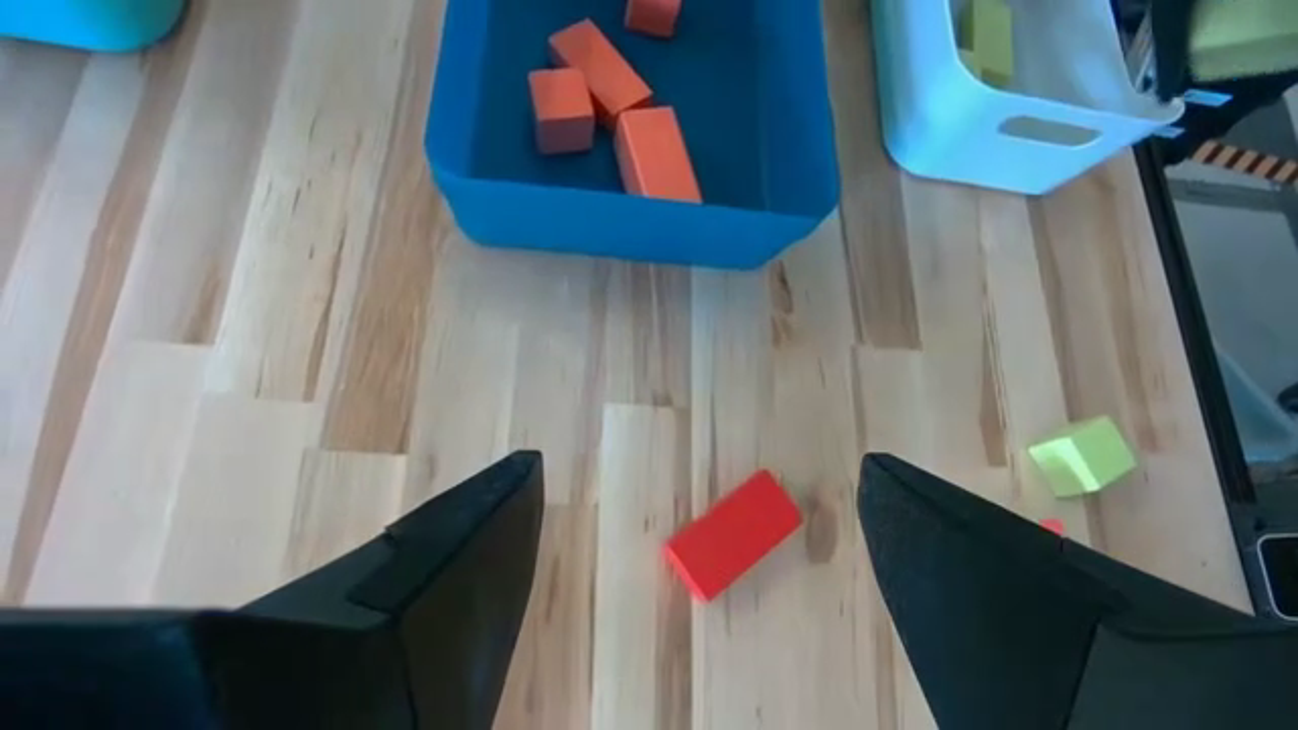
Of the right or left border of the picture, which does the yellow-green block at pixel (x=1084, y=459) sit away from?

left

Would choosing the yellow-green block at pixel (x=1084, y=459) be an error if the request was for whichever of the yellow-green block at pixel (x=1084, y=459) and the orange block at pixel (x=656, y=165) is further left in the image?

yes

